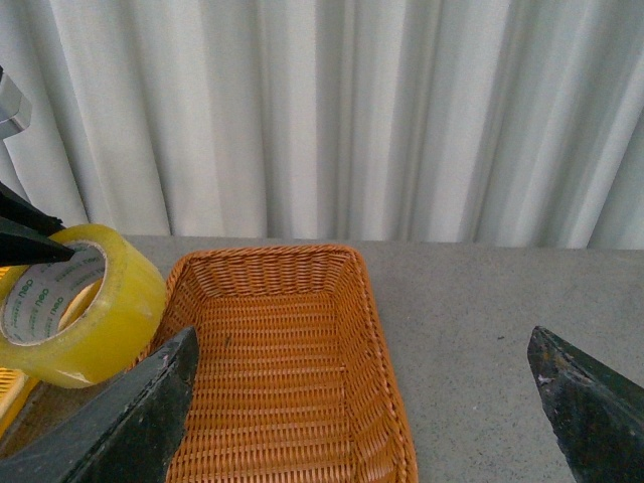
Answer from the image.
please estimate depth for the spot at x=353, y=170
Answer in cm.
Estimated at 67.3 centimeters.
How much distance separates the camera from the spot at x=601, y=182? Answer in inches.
It's roughly 24.6 inches from the lens.
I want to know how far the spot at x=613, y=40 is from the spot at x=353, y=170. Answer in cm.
I get 40.3 centimeters.
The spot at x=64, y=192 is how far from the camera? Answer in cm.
That's 66.1 centimeters.
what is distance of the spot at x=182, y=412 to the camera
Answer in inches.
Depth: 3.6 inches.
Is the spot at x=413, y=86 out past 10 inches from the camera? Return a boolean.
true
